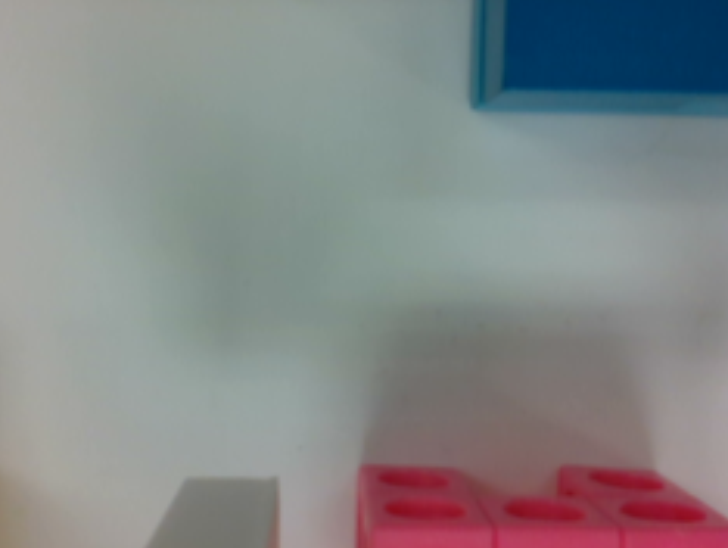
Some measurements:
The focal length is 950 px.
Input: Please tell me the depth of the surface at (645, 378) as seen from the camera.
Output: Looks like 0.188 metres.
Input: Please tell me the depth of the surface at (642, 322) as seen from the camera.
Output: Looks like 0.187 metres.
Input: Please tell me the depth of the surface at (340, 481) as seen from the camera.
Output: Looks like 0.185 metres.
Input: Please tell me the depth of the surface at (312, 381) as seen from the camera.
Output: Looks like 0.184 metres.
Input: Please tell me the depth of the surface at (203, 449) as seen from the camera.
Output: Looks like 0.184 metres.
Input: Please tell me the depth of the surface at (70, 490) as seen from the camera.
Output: Looks like 0.182 metres.
